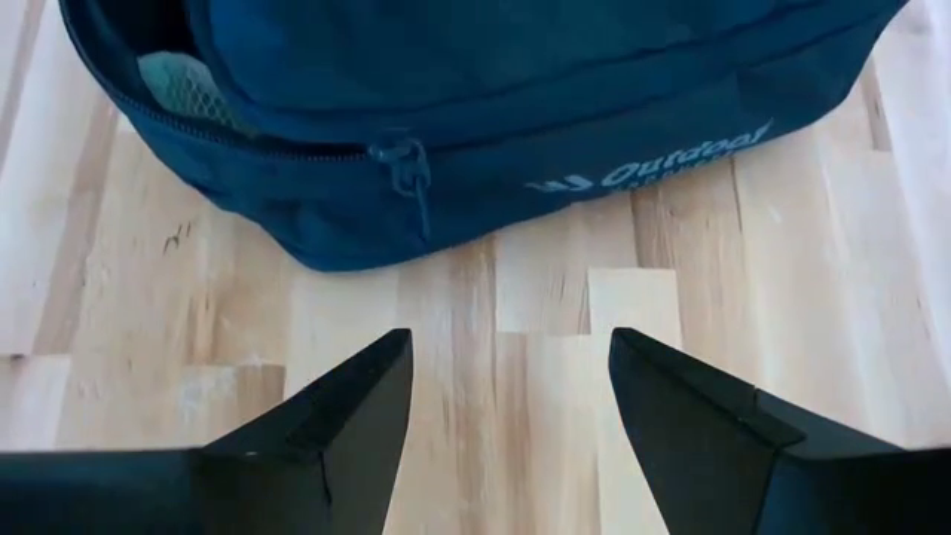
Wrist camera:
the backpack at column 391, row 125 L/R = left
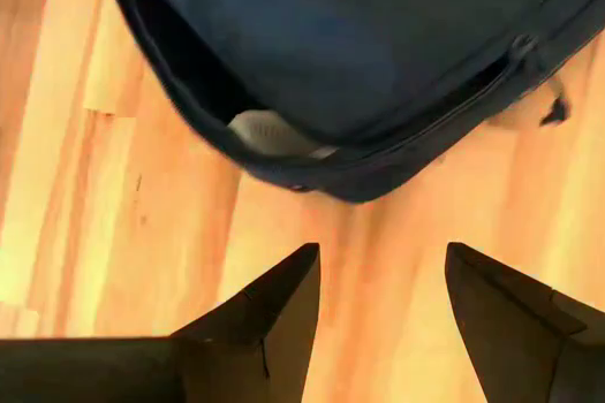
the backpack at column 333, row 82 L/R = left
